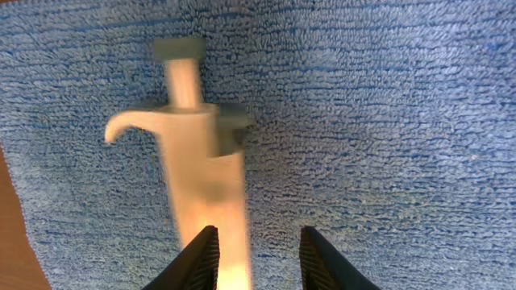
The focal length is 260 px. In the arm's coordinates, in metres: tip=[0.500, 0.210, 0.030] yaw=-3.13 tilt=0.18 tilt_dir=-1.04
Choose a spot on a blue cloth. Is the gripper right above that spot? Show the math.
Blue cloth: at (372, 80)
Spot straight below the gripper: (264, 194)
Gap right in the picture: about 0.044 m
Gap up in the picture: about 0.055 m
Picture right, in the arm's axes = (cos(yaw), sin(yaw)) = (cos(-3.13), sin(-3.13)) = (-1.000, -0.012)
Picture up, in the arm's axes = (-sin(yaw), cos(yaw)) = (0.012, -1.000)
Move = gap right * picture right + gap up * picture up = 0.044 * (-1.000, -0.012) + 0.055 * (0.012, -1.000) = (-0.043, -0.056) m
Goal = tip + move = (0.500, 0.210) + (-0.043, -0.056) = (0.457, 0.154) m
Length of the move = sqrt((-0.043)^2 + (-0.056)^2) = 0.071 m
Lined up (within 0.02 m)? 0.071 >= 0.02, so no
